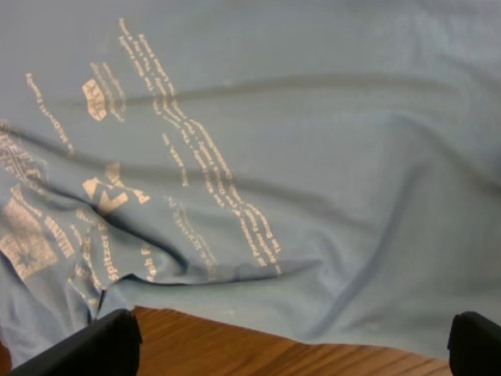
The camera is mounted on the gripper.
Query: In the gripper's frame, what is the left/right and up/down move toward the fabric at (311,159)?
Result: Move the gripper 12 mm right and 26 mm down.
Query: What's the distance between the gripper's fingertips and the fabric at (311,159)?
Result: Close to 195 mm.
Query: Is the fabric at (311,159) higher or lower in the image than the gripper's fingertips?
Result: In the image, the fabric at (311,159) appears higher than the gripper's fingertips.
